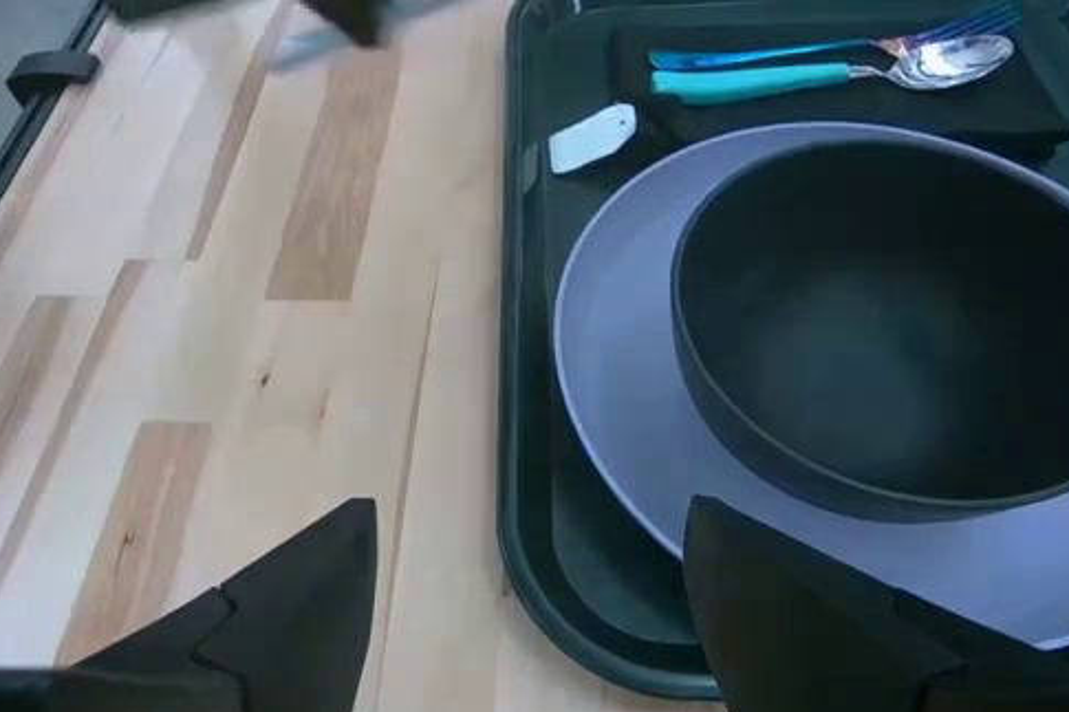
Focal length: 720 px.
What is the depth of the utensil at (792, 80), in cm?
39.8
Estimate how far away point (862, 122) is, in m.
0.40
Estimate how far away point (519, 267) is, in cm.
35.5
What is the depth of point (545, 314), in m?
0.35
